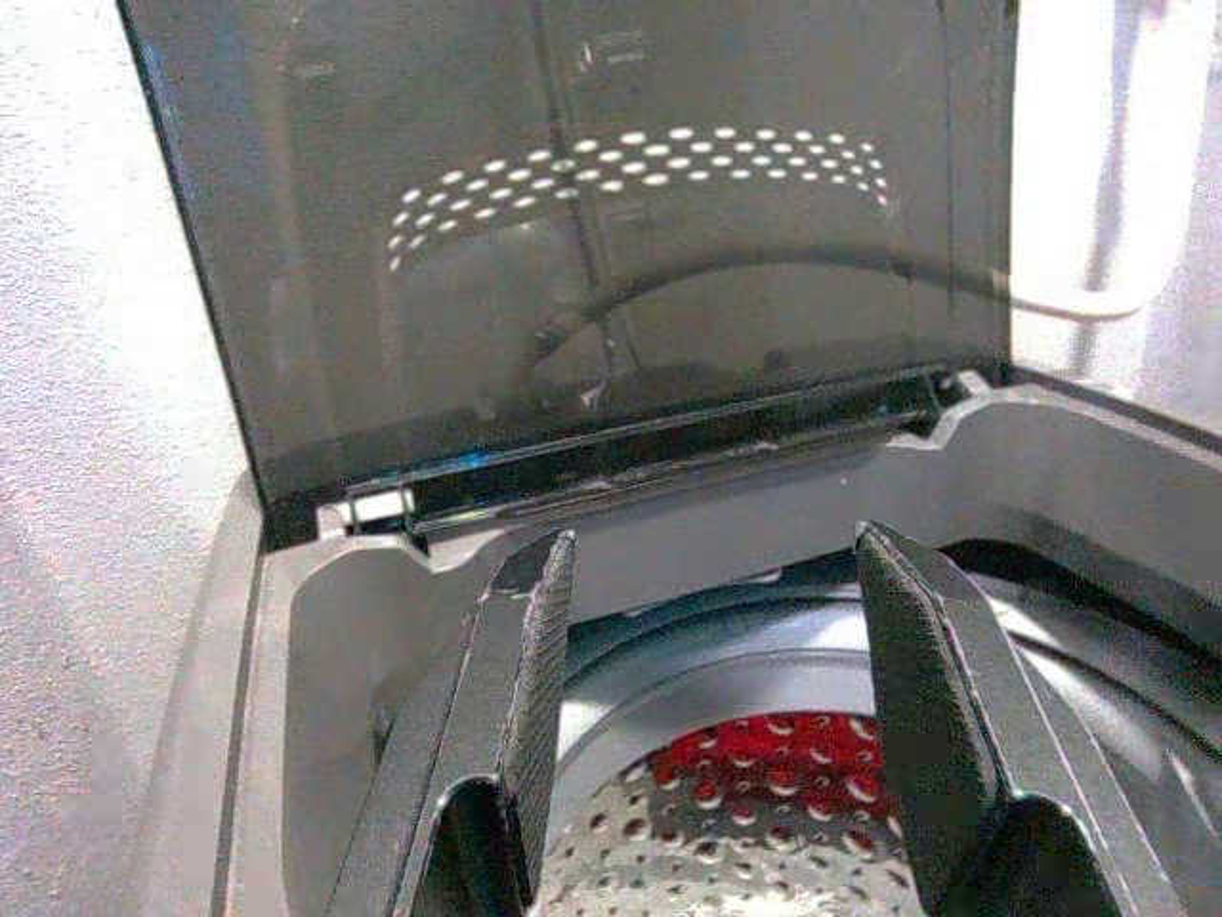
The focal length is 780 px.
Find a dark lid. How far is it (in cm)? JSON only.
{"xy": [489, 224], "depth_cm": 36.4}
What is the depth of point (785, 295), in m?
0.428
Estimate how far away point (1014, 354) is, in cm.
47.1
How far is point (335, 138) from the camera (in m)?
0.328
